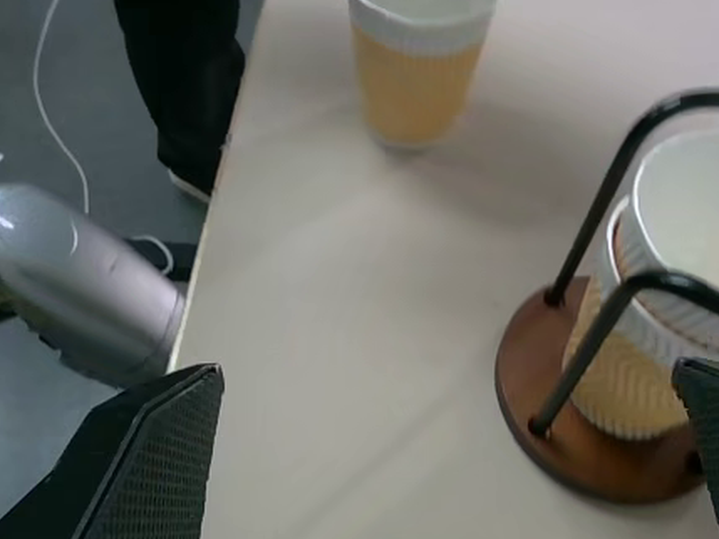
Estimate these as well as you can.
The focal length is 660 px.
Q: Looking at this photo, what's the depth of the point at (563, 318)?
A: The estimated depth of the point at (563, 318) from the camera is 291 mm.
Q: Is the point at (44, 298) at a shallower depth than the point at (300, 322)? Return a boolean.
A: False
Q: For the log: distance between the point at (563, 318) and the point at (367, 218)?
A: The distance separating the point at (563, 318) and the point at (367, 218) is roughly 107 mm.
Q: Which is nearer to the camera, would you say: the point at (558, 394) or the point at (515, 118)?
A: Looking at the point at (558, 394) and the point at (515, 118), the camera sits closer to the point at (558, 394).
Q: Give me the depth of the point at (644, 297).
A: The picture puts the point at (644, 297) at a depth of 187 mm.
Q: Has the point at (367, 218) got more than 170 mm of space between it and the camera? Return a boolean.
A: True
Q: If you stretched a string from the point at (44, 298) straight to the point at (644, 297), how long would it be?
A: The distance separating the point at (44, 298) and the point at (644, 297) is roughly 385 mm.
